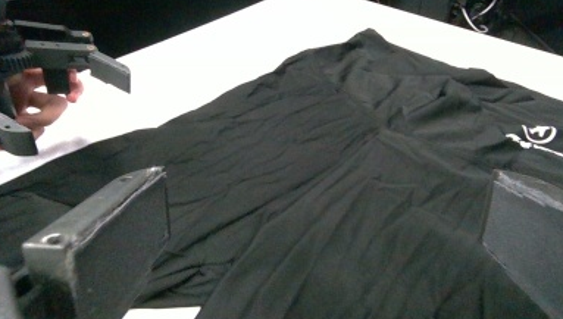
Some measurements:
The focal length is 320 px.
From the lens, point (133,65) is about 46.6 centimeters away.
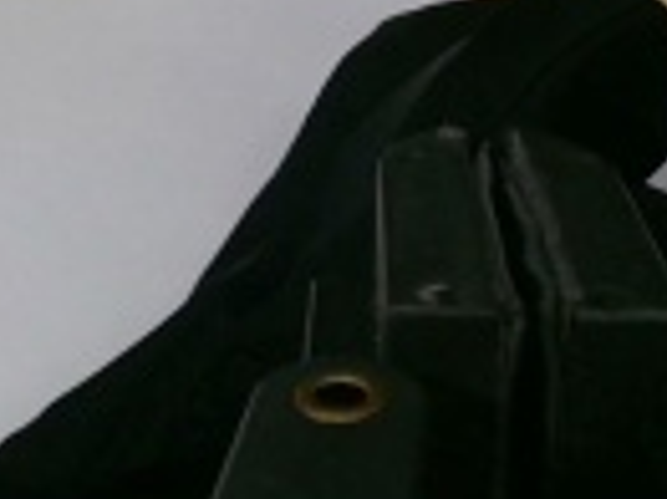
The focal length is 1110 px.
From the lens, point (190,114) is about 25.3 centimeters away.
